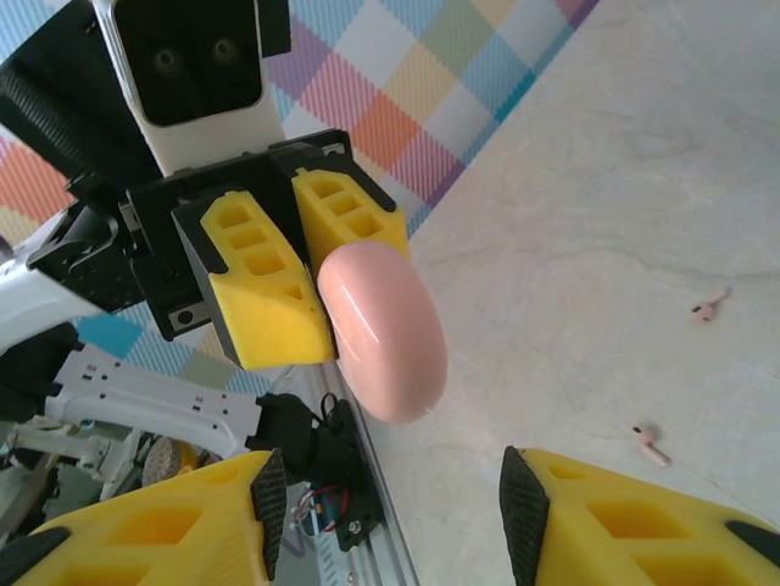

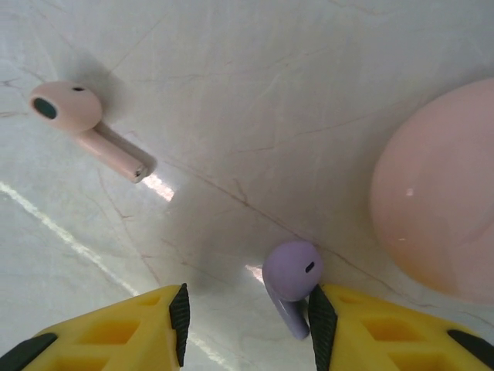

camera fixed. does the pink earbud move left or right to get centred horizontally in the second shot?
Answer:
right
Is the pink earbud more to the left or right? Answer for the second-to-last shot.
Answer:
right
